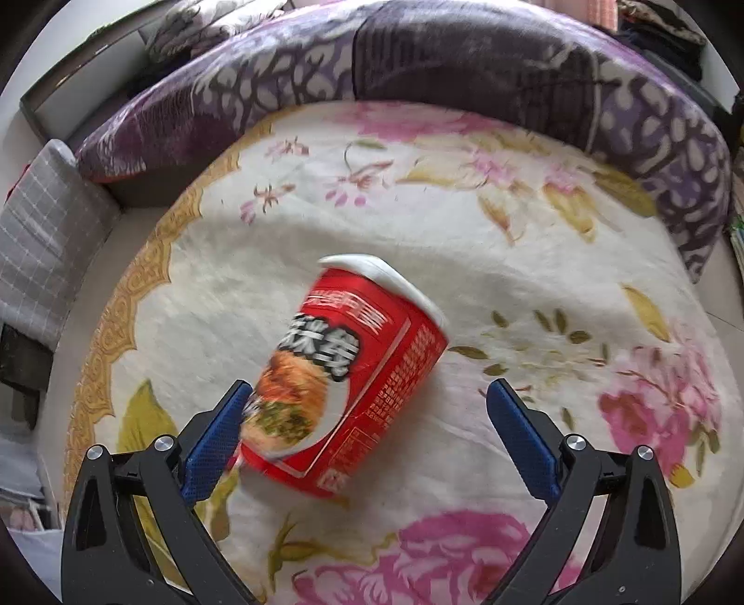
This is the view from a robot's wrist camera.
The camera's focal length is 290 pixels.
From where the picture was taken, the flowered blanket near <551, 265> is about 5 inches away.
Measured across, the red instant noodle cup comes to 2 inches.
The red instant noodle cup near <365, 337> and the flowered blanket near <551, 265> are 4 inches apart.
